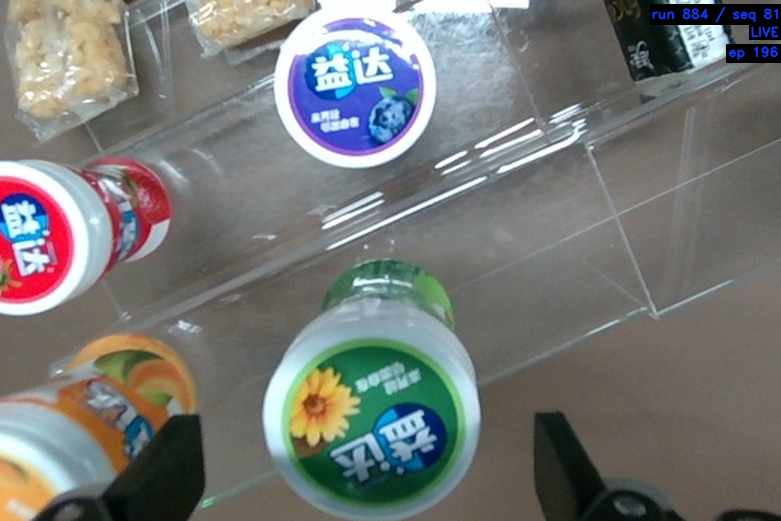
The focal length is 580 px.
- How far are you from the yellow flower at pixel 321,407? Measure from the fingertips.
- 19 mm.
